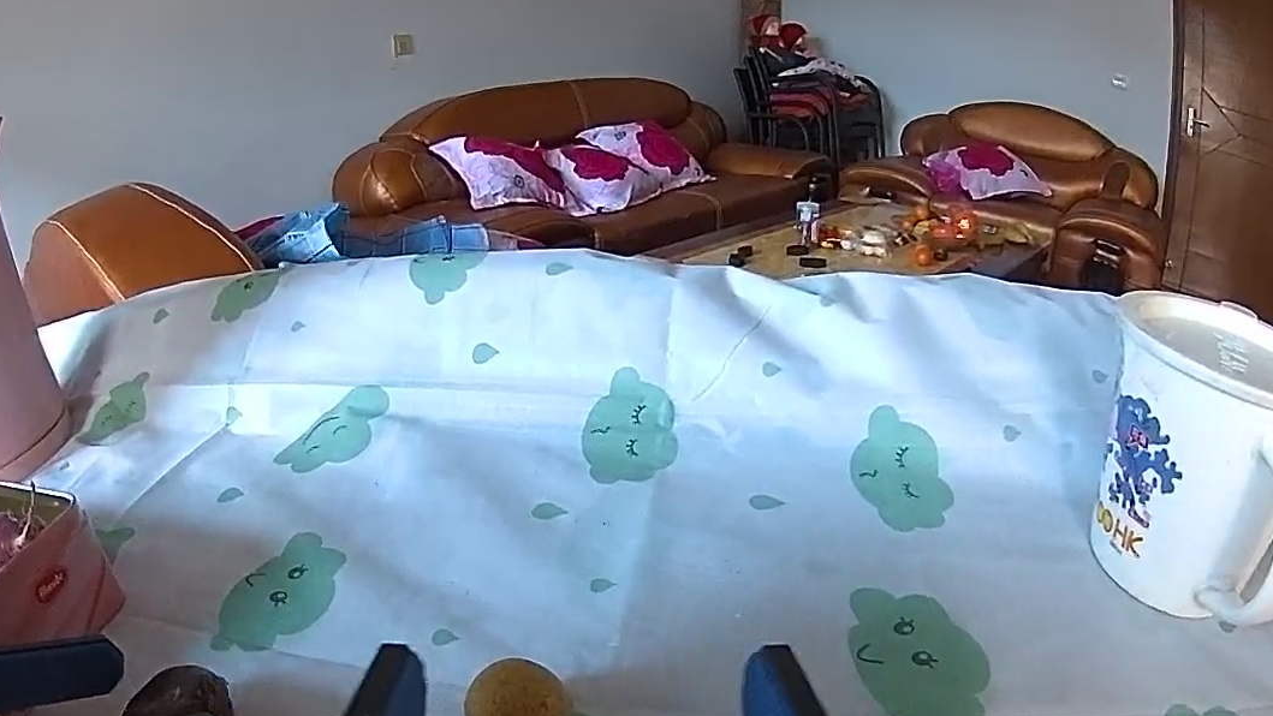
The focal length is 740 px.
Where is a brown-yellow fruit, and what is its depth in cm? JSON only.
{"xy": [513, 703], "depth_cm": 18.7}
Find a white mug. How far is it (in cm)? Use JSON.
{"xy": [1182, 491], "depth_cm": 18.4}
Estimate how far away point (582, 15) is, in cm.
308.5
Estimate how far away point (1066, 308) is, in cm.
30.4
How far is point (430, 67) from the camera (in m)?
2.672
